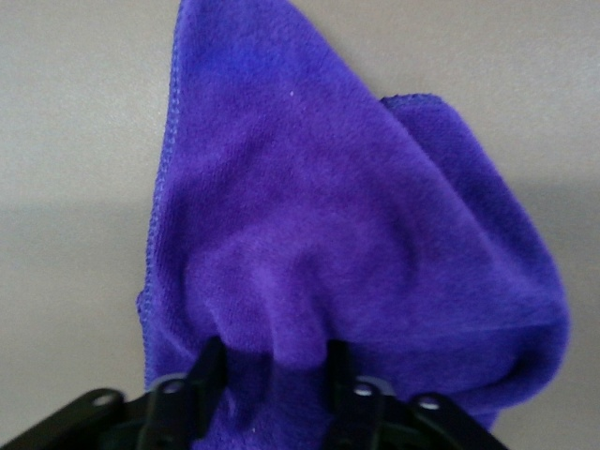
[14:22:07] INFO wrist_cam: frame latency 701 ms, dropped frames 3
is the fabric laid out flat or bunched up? It's partly folded over and bunched up near the gripper.
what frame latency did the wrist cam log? The log shows a frame latency of 701 ms.
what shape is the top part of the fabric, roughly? a tapering point, roughly triangular
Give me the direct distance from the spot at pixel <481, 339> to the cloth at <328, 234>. approx. 6.9 cm
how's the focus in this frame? It's a bit soft and grainy, but the main things are still easy to make out.
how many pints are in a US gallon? There are 8 US pints in a US gallon.
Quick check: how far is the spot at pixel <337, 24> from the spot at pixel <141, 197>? approx. 10.7 cm
